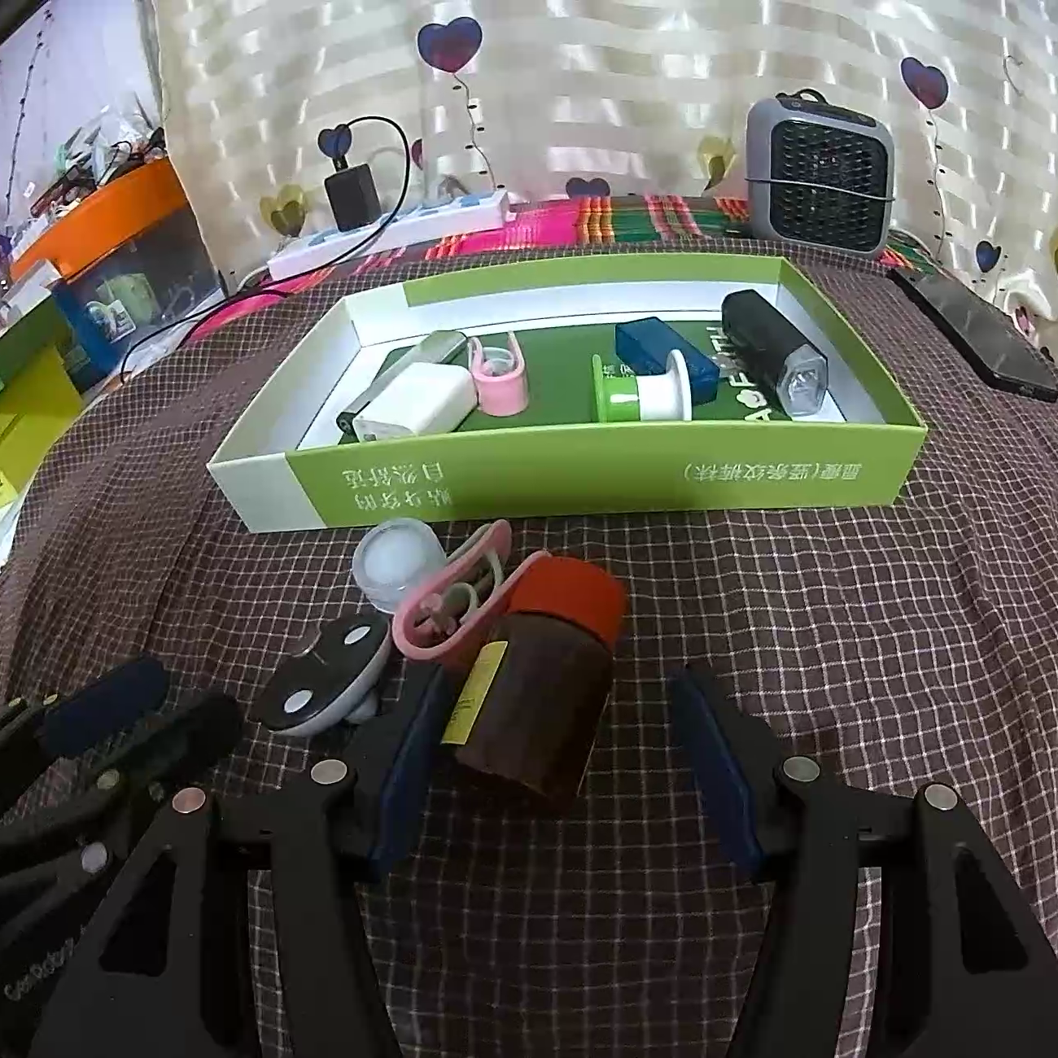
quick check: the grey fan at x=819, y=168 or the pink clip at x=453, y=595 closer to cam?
pink clip
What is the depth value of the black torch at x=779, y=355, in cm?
16.7
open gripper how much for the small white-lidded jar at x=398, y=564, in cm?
2.7
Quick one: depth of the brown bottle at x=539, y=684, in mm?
97
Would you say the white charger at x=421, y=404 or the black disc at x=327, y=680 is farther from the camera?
white charger
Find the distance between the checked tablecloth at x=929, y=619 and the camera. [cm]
12.1
